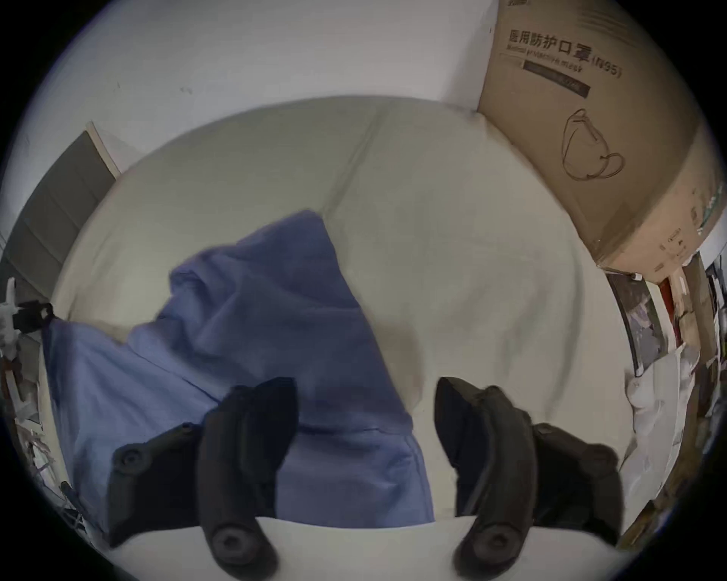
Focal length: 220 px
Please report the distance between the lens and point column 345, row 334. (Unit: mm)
139 mm
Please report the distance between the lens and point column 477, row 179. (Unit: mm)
234 mm
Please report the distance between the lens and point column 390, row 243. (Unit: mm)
179 mm
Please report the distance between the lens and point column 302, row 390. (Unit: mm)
120 mm
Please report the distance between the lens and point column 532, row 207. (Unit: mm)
217 mm
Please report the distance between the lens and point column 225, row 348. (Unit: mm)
128 mm
